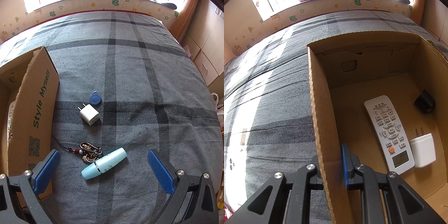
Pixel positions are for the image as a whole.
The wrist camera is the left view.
What's the depth to the pale blue tube near [105, 163] (cm)? Around 16.2cm
How far away from the viewer does the blue key fob near [95, 99] sit (cm)? Around 22.9cm
Estimate the camera's range to the grey checked bedspread near [141, 86]. Use cm. Around 24.9cm
Along the viewing direction, how far away is the point at [98, 175] (cm)? Around 16.6cm
how much further back is the point at [164, 101] compared to the box near [38, 112]
Use cm. Around 8.1cm
does the point at [35, 132] exceed 9cm in distance from the camera Yep
How far from the camera would you say the point at [103, 44] is (cm)? Around 33.1cm
Work out how far the point at [66, 165] is from the camera's viewpoint. Use cm. Around 17.1cm
